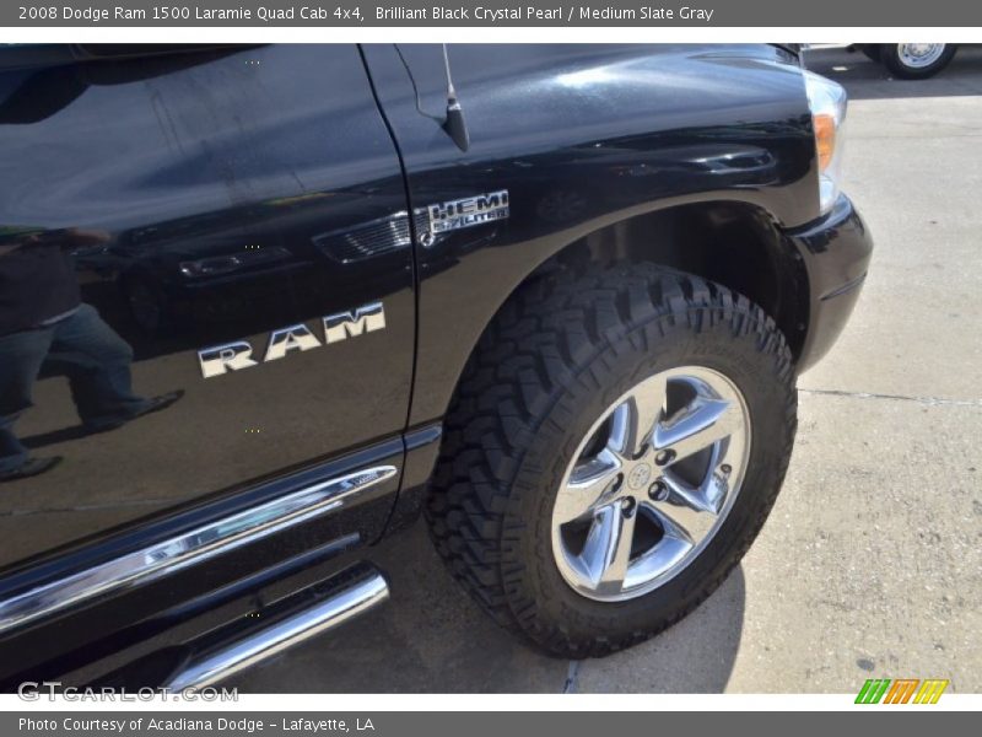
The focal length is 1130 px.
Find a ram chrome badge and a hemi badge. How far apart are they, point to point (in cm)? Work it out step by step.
Ram chrome badge: at (293, 339), depth ≈ 193.8 cm
Hemi badge: at (468, 211), depth ≈ 201.5 cm
Offset in the image plane ≈ 37.5 cm
Depth offset = 201.5 - 193.8 = 7.7 cm
Total distance = √(offset in the image plane² + depth offset²) = √(37.5² + 7.7²) = 38.3 cm
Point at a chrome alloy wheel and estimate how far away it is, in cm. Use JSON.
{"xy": [651, 484], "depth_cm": 252.5}
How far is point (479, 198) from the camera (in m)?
2.020
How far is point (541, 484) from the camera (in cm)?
225.6
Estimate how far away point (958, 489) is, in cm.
313.2
